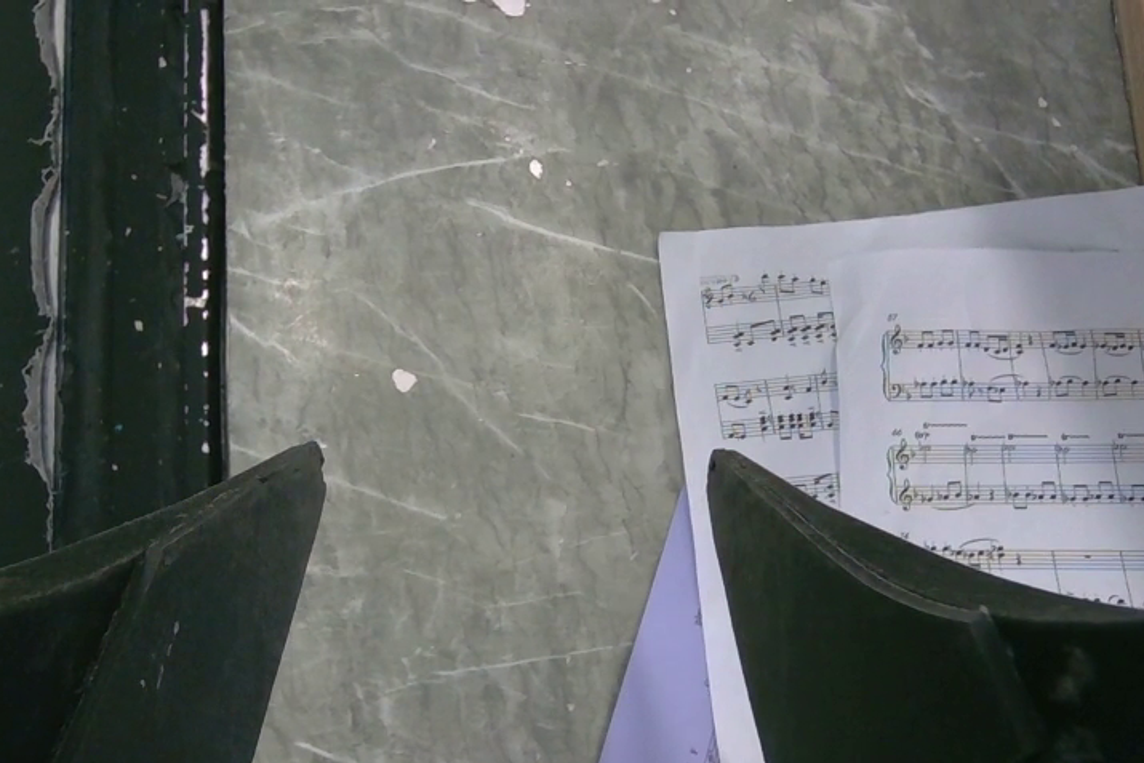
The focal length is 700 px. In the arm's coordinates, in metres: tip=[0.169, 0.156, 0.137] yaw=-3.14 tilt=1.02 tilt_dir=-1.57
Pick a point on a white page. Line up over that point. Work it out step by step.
White page: pixel (1101, 219)
Spot straight below the gripper: (522, 476)
Offset right in the image ≈ 0.241 m
Offset up in the image ≈ 0.106 m
Image right, in the arm's axes = (cos(yaw), sin(yaw)) = (cos(-3.14), sin(-3.14)) = (-1.000, -0.002)
Image up, in the arm's axes = (-sin(yaw), cos(yaw)) = (0.002, -1.000)
Move = offset right · image right + offset up · image up = 0.241 · (-1.000, -0.002) + 0.106 · (0.002, -1.000) = (-0.241, -0.106) m
Target = tip + move = (0.169, 0.156) + (-0.241, -0.106) = (-0.072, 0.050) m
Length of the move = √((-0.241)² + (-0.106)²) = 0.263 m
Lined up already (within 0.02 m)? 0.263 ≥ 0.02, so no
